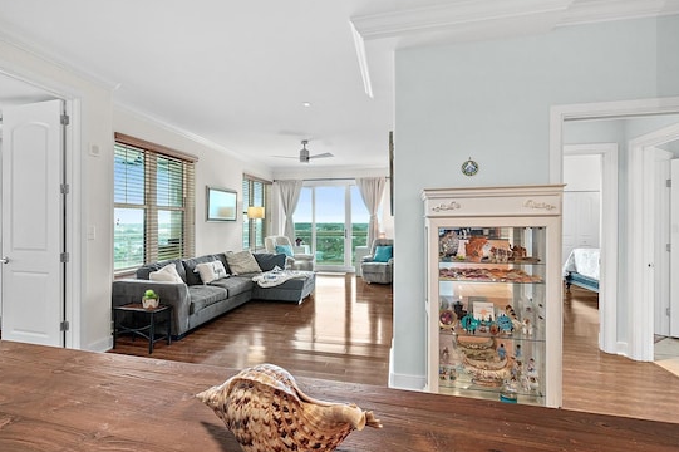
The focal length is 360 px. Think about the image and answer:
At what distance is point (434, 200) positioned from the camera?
2.27 m

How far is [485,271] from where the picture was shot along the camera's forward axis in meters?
2.31

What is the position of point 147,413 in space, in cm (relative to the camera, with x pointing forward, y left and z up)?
(72, 40, -39)

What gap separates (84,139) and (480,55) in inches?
132

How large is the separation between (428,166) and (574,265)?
5.02m

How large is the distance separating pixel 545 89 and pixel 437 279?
4.85ft

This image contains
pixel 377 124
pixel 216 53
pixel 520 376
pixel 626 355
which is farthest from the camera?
pixel 377 124

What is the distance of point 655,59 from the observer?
243cm

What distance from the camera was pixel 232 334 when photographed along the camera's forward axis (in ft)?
13.0

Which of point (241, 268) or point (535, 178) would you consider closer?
point (535, 178)

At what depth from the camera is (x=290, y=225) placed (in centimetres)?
910

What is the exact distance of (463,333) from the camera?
234 centimetres

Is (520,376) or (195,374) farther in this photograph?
(520,376)

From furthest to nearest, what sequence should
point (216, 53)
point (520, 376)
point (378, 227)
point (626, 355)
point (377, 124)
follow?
point (378, 227)
point (377, 124)
point (626, 355)
point (216, 53)
point (520, 376)

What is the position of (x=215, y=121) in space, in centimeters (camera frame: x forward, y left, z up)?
(487, 173, 145)

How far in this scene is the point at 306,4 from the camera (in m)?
2.27

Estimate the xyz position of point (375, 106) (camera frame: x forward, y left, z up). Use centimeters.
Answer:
(435, -42, 143)

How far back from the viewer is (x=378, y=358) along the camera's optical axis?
131 inches

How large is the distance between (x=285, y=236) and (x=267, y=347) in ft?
18.0

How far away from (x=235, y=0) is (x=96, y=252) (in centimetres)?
255

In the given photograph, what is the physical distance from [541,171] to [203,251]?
508 centimetres

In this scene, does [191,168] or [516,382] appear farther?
[191,168]

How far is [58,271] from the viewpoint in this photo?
118 inches
